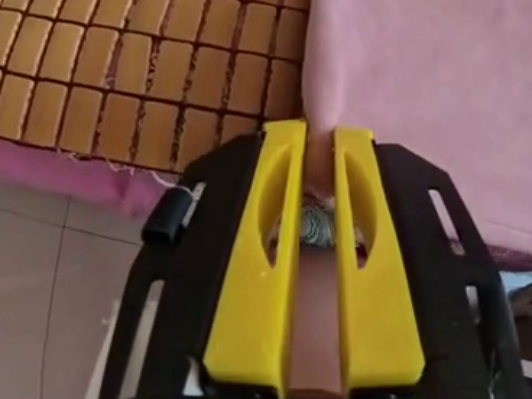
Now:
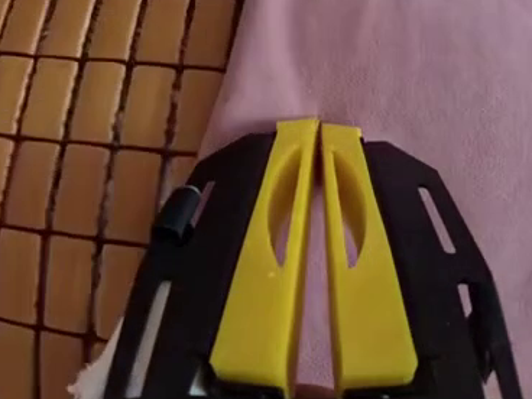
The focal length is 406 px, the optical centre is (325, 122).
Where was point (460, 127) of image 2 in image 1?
out of view
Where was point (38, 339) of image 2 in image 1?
[278, 12]
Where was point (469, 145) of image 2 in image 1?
out of view
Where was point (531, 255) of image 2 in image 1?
out of view
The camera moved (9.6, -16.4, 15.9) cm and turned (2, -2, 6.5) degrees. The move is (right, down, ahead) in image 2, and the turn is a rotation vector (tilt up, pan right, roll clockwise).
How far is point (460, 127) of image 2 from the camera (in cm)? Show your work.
In image 1: out of view, so can't triangulate
Depth by eye ≈ 21.2 cm
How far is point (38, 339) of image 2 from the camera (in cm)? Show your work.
In image 1: (278, 12)
Lens distortion: too large to triangulate
Depth by eye ≈ 14.0 cm
